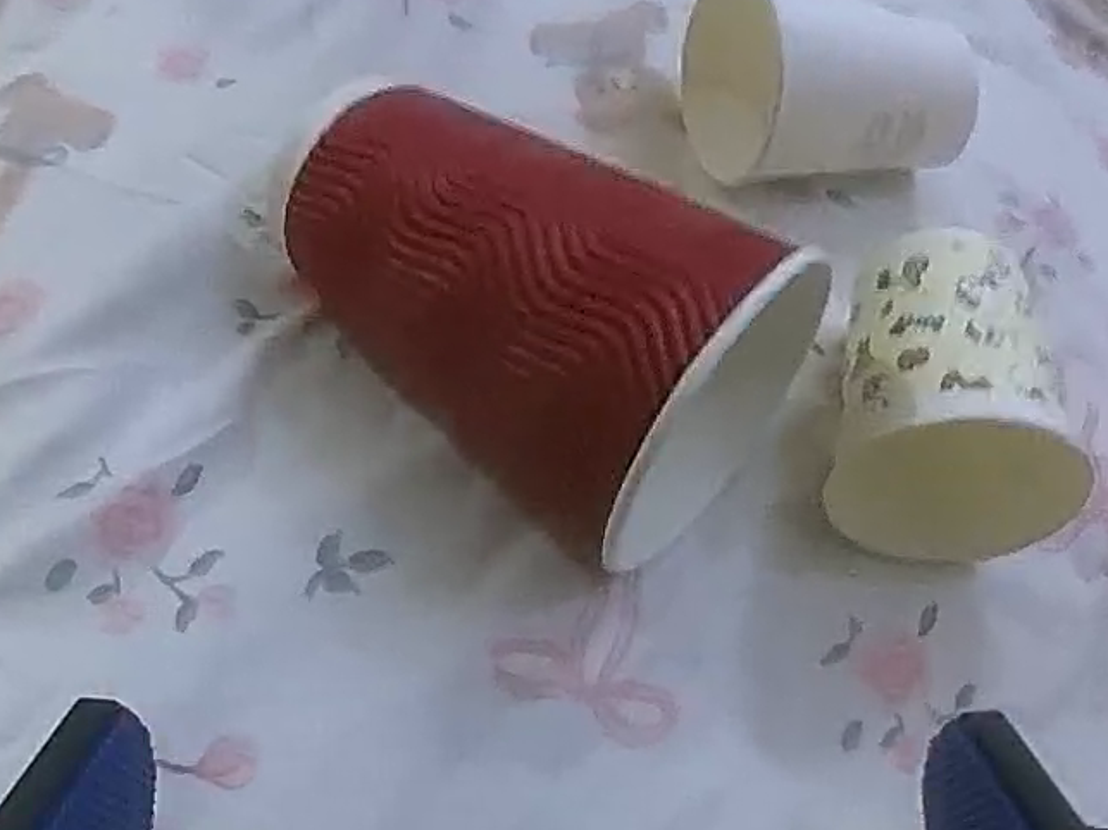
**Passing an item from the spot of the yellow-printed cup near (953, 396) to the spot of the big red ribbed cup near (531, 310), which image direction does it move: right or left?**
Left

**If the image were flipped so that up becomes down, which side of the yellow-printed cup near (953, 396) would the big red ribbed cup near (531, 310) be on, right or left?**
Left

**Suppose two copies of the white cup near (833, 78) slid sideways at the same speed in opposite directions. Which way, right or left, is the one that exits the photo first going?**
Right

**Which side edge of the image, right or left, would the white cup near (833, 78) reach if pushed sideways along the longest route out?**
Left

